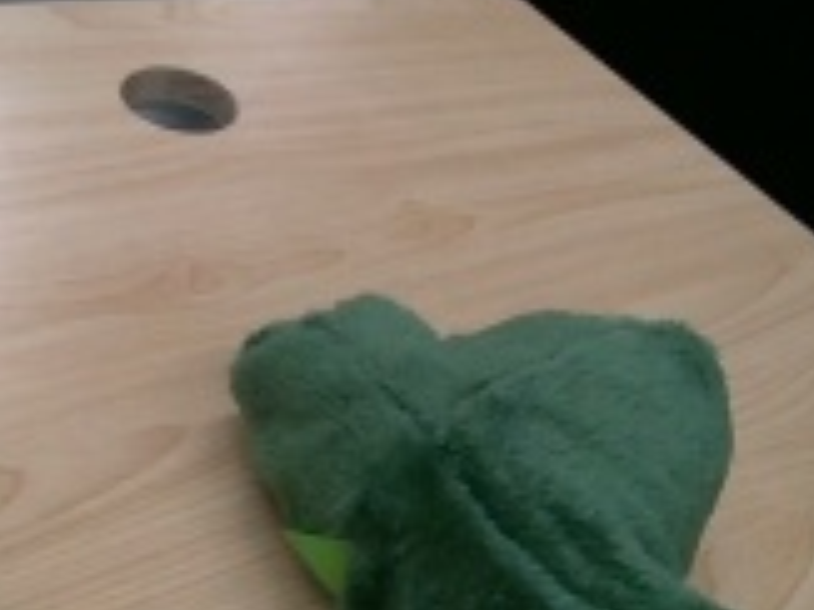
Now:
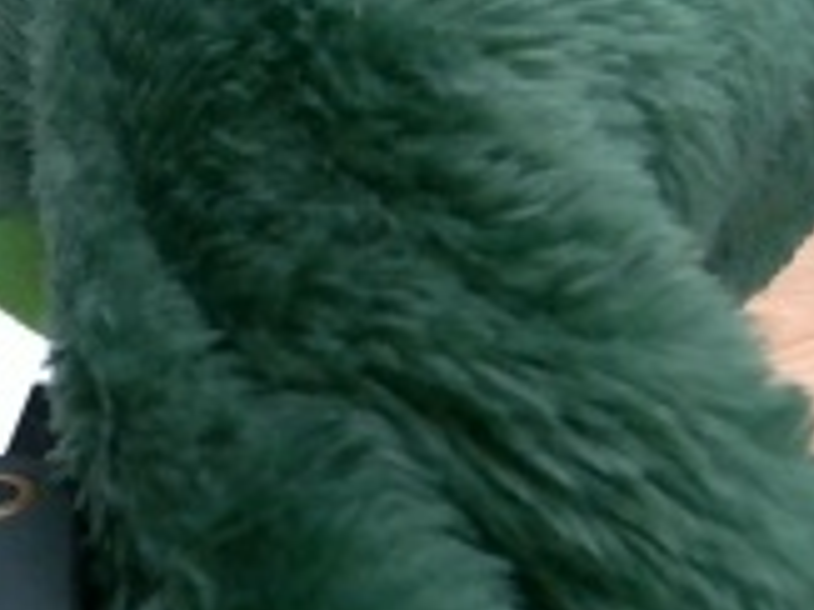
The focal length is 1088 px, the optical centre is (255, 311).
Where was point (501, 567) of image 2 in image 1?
moved
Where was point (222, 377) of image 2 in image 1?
moved
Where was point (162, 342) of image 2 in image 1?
moved
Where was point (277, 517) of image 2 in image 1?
moved
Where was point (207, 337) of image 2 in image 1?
moved
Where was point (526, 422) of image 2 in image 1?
moved
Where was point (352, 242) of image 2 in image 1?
moved
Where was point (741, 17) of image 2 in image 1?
moved
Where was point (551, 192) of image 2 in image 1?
moved
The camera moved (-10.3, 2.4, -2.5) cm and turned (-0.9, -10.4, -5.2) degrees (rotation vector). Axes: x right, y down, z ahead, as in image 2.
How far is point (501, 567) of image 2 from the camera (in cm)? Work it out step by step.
Same point in image 1: it moved, so can't triangulate
Depth ≈ 6.1 cm
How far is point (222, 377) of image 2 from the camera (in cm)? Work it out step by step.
Same point in image 1: it moved, so can't triangulate
Depth ≈ 6.8 cm
